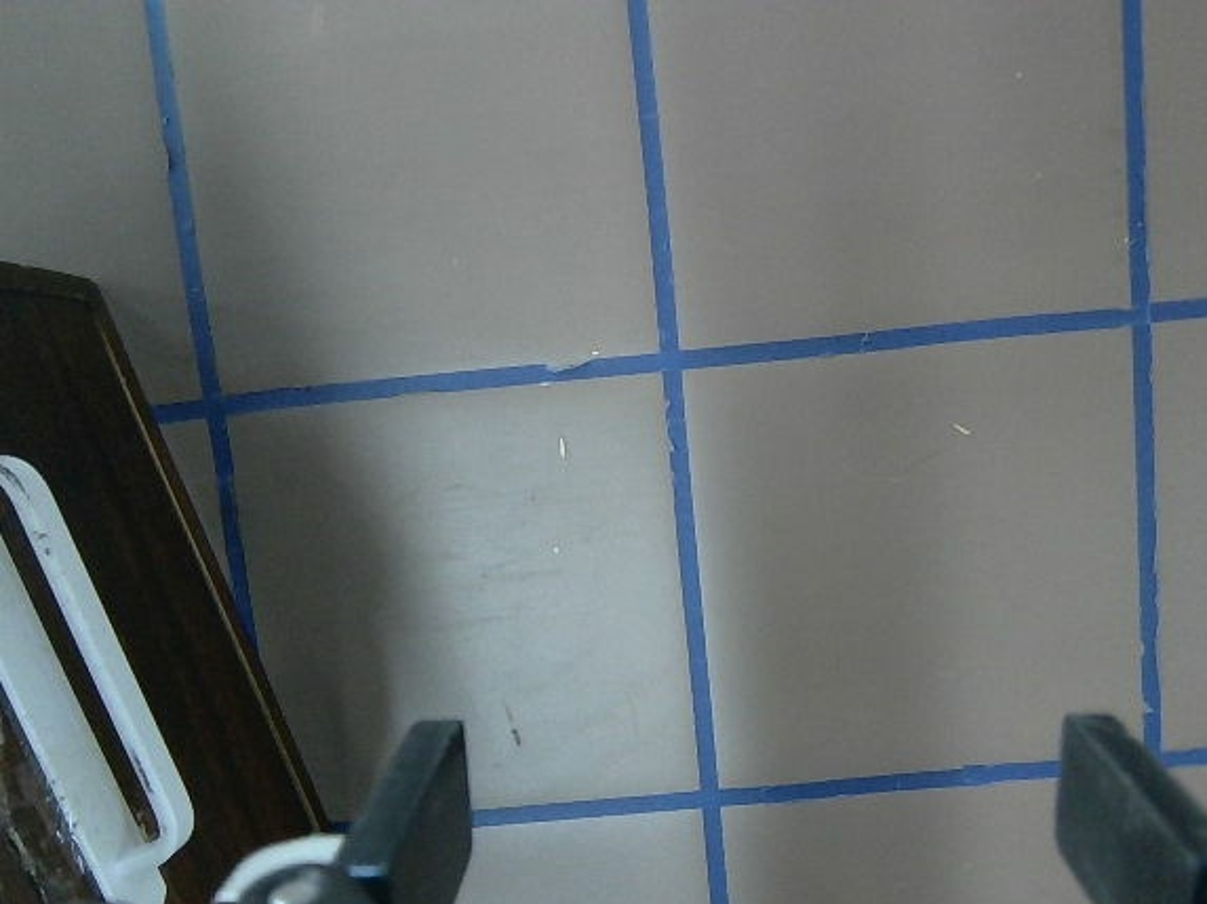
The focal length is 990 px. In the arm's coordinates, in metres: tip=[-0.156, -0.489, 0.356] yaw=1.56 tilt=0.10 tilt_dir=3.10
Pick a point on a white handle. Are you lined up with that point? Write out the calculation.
White handle: pixel (123, 862)
Going straight down, the gripper lands at: (727, 503)
Offset right in the picture ≈ -0.225 m
Offset up in the picture ≈ -0.110 m
Picture right, in the arm's axes = (cos(yaw), sin(yaw)) = (cos(1.56), sin(1.56)) = (0.011, 1.000)
Picture up, in the arm's axes = (-sin(yaw), cos(yaw)) = (-1.000, 0.011)
Move = offset right × picture right + offset up × picture up = -0.225 × (0.011, 1.000) + (-0.110) × (-1.000, 0.011) = (0.108, -0.226) m
Target = tip + move = (-0.156, -0.489) + (0.108, -0.226) = (-0.048, -0.715) m
Length of the move = √(0.108² + (-0.226)²) = 0.250 m
Lined up (within 0.02 m)? 0.250 ≥ 0.02, so no
